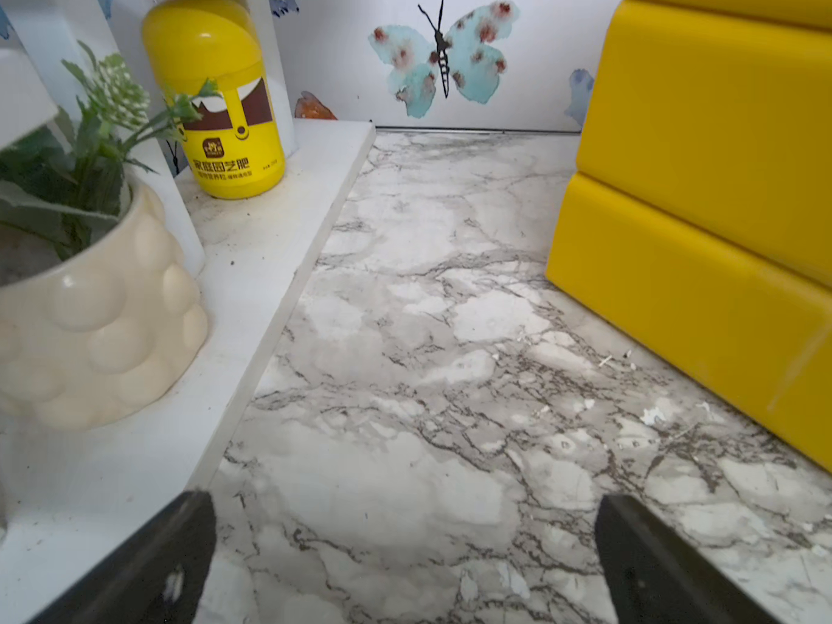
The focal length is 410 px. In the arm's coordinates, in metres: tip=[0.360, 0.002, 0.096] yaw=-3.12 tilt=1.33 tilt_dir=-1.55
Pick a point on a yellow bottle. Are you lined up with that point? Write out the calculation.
Yellow bottle: pixel (215, 98)
Spot straight below the gripper: (407, 616)
Error right in the image ≈ -0.127 m
Error up in the image ≈ 0.249 m
Image right, in the arm's axes = (cos(yaw), sin(yaw)) = (cos(-3.12), sin(-3.12)) = (-1.000, -0.022)
Image up, in the arm's axes = (-sin(yaw), cos(yaw)) = (0.022, -1.000)
Move = error right · image right + error up · image up = -0.127 · (-1.000, -0.022) + 0.249 · (0.022, -1.000) = (0.132, -0.246) m
Target = tip + move = (0.360, 0.002) + (0.132, -0.246) = (0.492, -0.244) m
Distance to move = √(0.132² + (-0.246)²) = 0.279 m
Lined up (within 0.02 m)? 0.279 ≥ 0.02, so no
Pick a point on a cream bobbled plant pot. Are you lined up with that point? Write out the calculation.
Cream bobbled plant pot: pixel (54, 314)
Spot straight below the gripper: (407, 616)
Error right in the image ≈ -0.133 m
Error up in the image ≈ 0.071 m
Image right, in the arm's axes = (cos(yaw), sin(yaw)) = (cos(-3.12), sin(-3.12)) = (-1.000, -0.022)
Image up, in the arm's axes = (-sin(yaw), cos(yaw)) = (0.022, -1.000)
Move = error right · image right + error up · image up = -0.133 · (-1.000, -0.022) + 0.071 · (0.022, -1.000) = (0.135, -0.068) m
Target = tip + move = (0.360, 0.002) + (0.135, -0.068) = (0.495, -0.066) m
Distance to move = √(0.135² + (-0.068)²) = 0.151 m
Lined up (within 0.02 m)? 0.151 ≥ 0.02, so no
